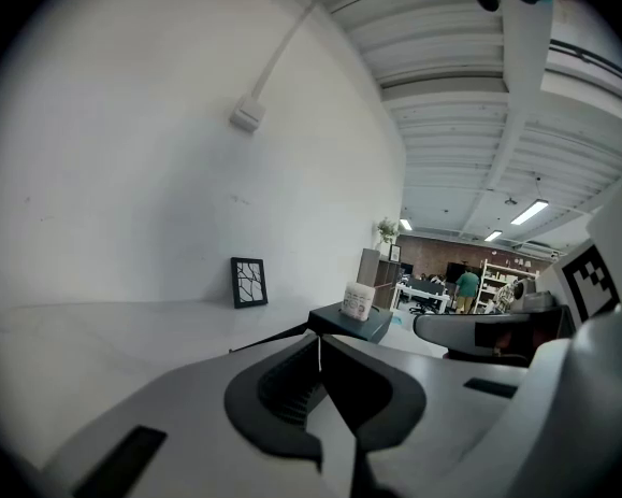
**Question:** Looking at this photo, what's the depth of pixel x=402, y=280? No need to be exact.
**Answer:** Estimated at 3.51 meters.

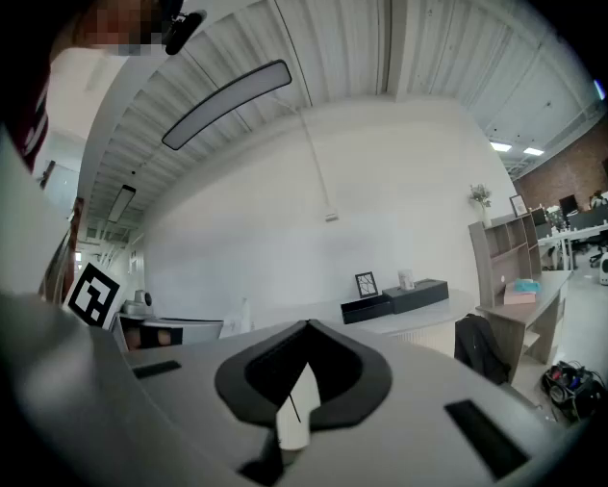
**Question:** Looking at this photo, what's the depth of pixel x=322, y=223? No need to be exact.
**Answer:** Estimated at 0.99 meters.

